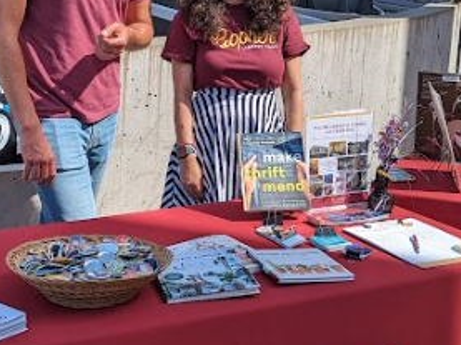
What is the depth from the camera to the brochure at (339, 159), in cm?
281.8
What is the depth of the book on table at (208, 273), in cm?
217.6
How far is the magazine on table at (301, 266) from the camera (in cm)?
224.2
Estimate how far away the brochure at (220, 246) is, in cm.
238.1
